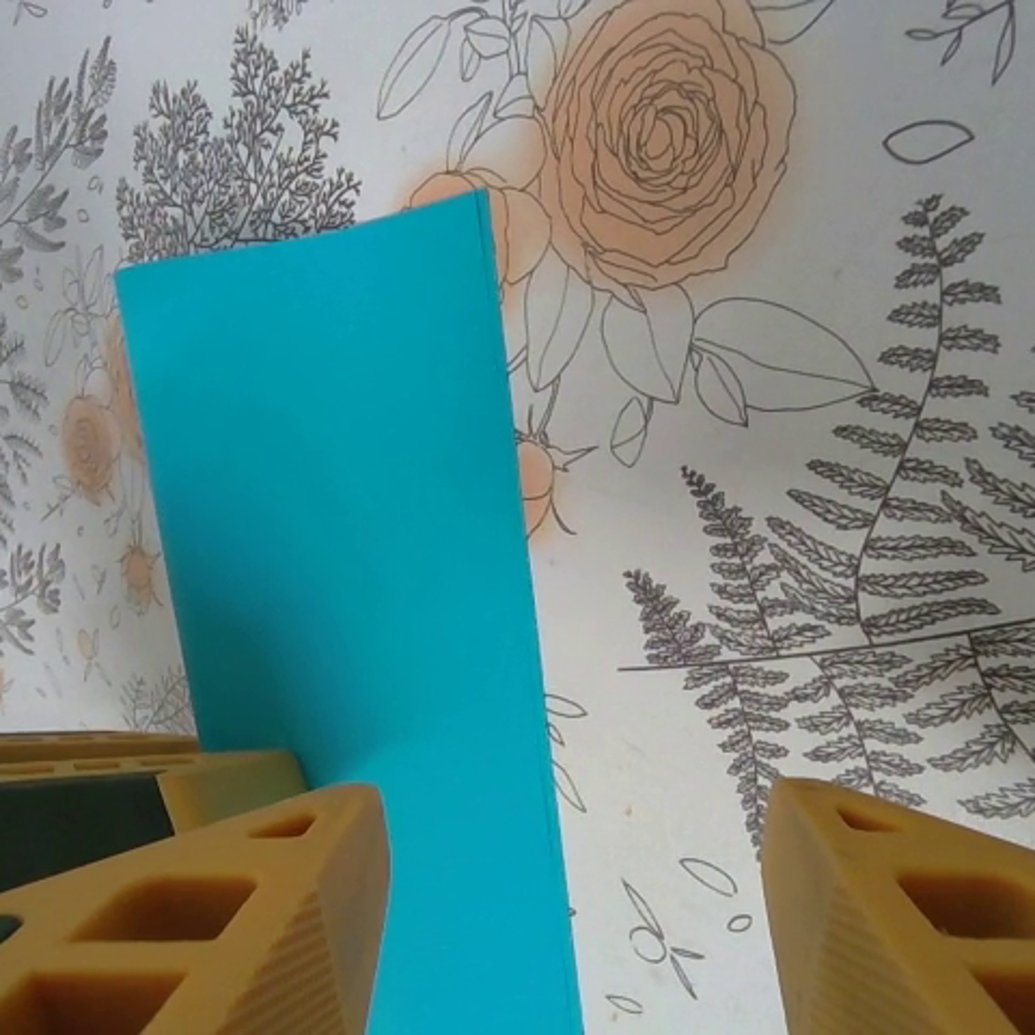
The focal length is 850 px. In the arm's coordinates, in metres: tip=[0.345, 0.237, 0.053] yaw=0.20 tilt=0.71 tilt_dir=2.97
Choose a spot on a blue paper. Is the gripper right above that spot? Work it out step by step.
Blue paper: at (322, 376)
Going straight down, the gripper lands at: (741, 706)
Offset right in the image: about -0.089 m
Offset up in the image: about 0.045 m
Image right, in the arm's axes = (cos(yaw), sin(yaw)) = (cos(0.20), sin(0.20)) = (0.980, 0.199)
Image up, in the arm's axes = (-sin(yaw), cos(yaw)) = (-0.199, 0.980)
Move = offset right * image right + offset up * image up = -0.089 * (0.980, 0.199) + 0.045 * (-0.199, 0.980) = (-0.096, 0.026) m
New position = tip + move = (0.345, 0.237) + (-0.096, 0.026) = (0.249, 0.263) m
Distance to move = sqrt((-0.096)^2 + 0.026^2) = 0.099 m
Lined up (within 0.02 m)? 0.099 >= 0.02, so no
